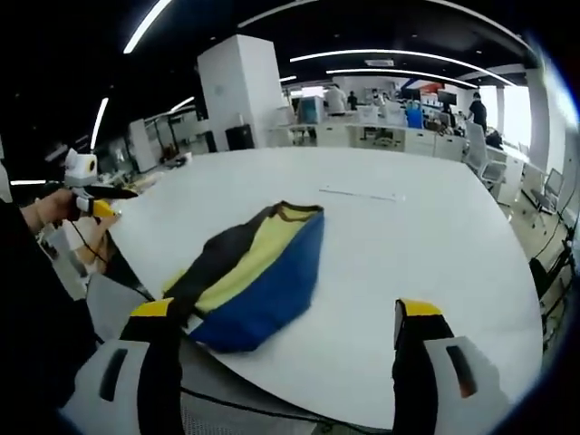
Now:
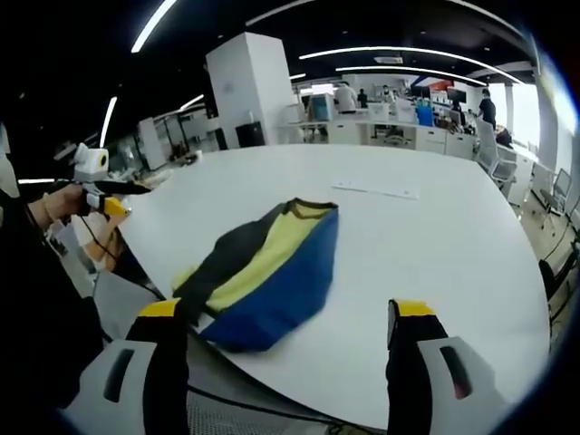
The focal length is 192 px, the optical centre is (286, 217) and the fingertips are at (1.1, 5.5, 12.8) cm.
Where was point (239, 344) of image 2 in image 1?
[227, 345]
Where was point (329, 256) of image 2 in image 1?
[314, 258]
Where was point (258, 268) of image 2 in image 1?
[246, 270]
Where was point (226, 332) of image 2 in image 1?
[213, 333]
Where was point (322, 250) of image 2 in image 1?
[307, 252]
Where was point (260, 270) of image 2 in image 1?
[247, 272]
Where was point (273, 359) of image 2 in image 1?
[260, 359]
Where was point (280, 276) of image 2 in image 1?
[267, 278]
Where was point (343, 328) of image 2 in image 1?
[330, 329]
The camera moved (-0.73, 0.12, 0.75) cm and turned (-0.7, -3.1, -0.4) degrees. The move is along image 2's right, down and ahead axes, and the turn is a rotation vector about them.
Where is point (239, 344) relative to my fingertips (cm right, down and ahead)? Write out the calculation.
In image 1: (227, 345)
Lens distortion: too large to triangulate
Estimated depth ≈ 22.3 cm
Right of the camera ≈ -6.6 cm
Down from the camera ≈ 17.9 cm
From the fingertips = (right, down, depth) − fingertips = (-6.6, 17.9, 22.3) − (1.1, 5.5, 12.8) = (-7.7, 12.4, 9.5) cm
Would the fingertips close on that exact spot? no
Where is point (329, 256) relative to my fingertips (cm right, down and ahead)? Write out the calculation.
In image 1: (314, 258)
Lens distortion: small
Corrected for the turn = (314, 258) rotated by (0.7, 3.1, 0.4) degrees = (324, 256)
Shift in x = 324 − 329 = -5 px, too small to triangulate
Estimated depth ≈ 36.1 cm
Right of the camera ≈ 8.3 cm
Down from the camera ≈ 7.6 cm
From the fingertips = (right, down, depth) − fingertips = (8.3, 7.6, 36.1) − (1.1, 5.5, 12.8) = (7.2, 2.1, 23.3) cm
Would the fingertips close on that exact spot? no
